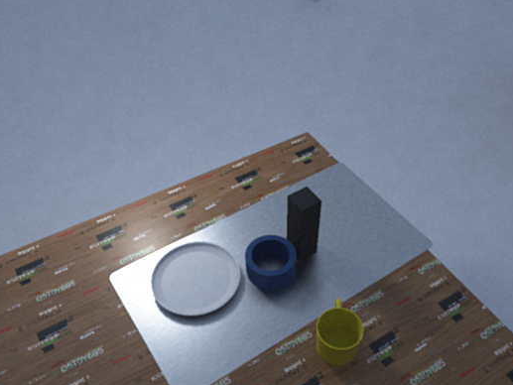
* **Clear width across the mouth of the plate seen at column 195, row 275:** 168 mm
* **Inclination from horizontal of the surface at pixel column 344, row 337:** 1 deg
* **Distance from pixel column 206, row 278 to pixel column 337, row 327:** 275 mm
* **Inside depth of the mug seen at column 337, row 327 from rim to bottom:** 58 mm
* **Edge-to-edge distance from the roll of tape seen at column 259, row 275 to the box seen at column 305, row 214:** 7 mm
